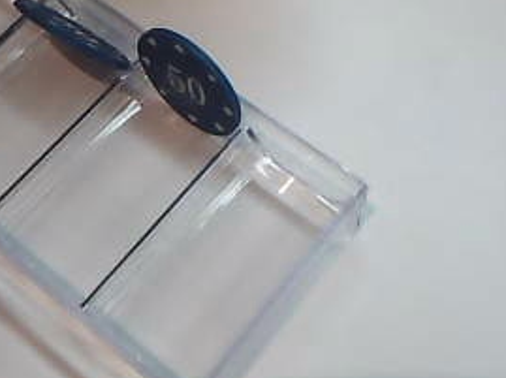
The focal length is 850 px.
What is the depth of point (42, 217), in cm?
25.5
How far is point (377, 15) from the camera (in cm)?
28.0
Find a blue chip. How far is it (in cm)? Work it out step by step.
Pixel: (179, 68)
Edge pixels: (143, 34), (237, 127)
Size in pixels = sqrt((237 - 143)**2 + (127 - 34)**2) = 132 px
Real size ~ 3.7 cm
Depth = focal length * real size / size in pixels = 850 * 3.7 / 132 = 23.8 cm
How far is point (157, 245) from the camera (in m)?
0.25
